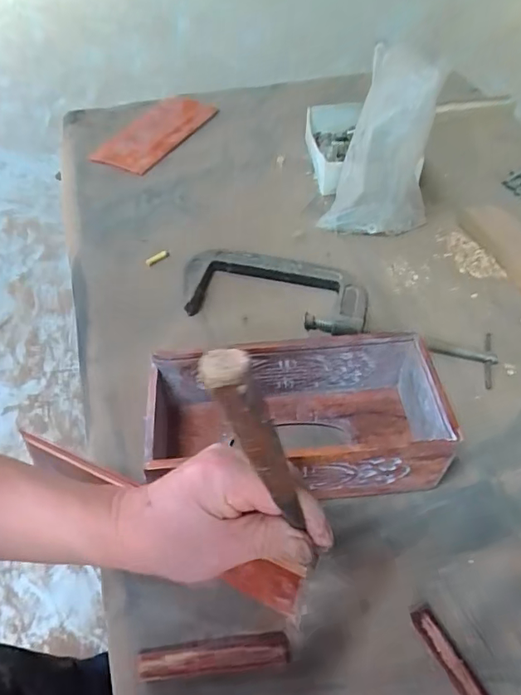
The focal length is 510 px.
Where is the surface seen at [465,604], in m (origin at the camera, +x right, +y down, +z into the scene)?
(0.173, 0.217, 0.429)

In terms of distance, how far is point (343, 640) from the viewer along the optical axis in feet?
1.343

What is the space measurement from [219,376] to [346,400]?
0.359 m

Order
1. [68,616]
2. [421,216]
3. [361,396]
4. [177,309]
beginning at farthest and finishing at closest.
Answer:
[68,616] > [421,216] > [177,309] > [361,396]

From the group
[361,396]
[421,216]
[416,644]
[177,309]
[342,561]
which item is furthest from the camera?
[421,216]

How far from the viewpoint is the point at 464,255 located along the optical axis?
2.335 ft

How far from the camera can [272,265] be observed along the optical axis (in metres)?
0.669

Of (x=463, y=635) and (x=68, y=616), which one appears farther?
(x=68, y=616)

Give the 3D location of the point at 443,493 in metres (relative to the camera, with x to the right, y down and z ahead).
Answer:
(0.177, 0.141, 0.490)

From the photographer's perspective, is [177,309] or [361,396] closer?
[361,396]

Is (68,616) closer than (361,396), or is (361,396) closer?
(361,396)

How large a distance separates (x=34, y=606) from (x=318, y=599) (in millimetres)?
994

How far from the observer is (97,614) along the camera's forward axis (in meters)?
1.154

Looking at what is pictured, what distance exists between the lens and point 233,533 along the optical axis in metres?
0.292

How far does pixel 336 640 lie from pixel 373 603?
45 mm

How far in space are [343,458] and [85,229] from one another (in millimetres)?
524

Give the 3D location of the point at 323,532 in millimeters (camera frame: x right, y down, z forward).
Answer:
(36, 106, 291)

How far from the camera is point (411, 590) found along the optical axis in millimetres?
435

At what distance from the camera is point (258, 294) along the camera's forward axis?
64.6 centimetres

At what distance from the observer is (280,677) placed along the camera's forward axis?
1.293ft

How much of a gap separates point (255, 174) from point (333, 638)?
0.699m

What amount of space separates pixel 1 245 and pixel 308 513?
198.5cm

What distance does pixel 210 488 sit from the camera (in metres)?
0.294
